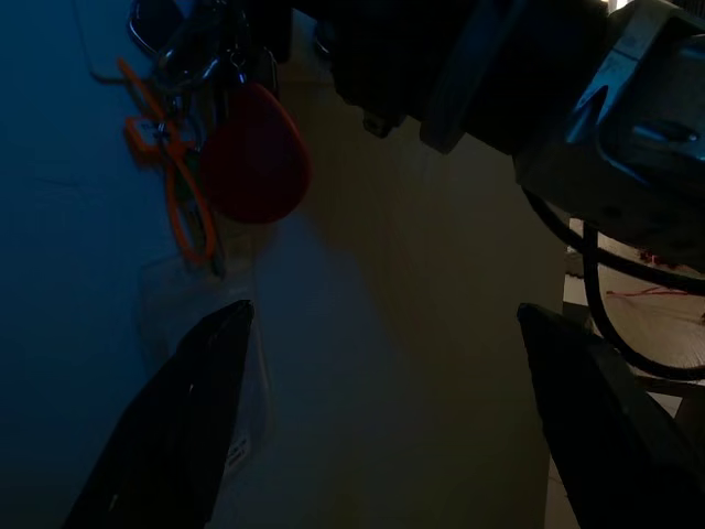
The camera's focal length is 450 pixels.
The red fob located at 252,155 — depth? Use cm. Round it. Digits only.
15
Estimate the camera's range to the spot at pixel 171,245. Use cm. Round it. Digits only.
16
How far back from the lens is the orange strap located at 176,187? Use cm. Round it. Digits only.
16
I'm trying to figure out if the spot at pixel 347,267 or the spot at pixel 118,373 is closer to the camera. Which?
spot at pixel 118,373
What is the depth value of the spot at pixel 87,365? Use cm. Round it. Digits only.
14
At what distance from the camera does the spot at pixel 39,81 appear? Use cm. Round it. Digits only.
12
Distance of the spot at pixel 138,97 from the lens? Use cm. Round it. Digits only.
14
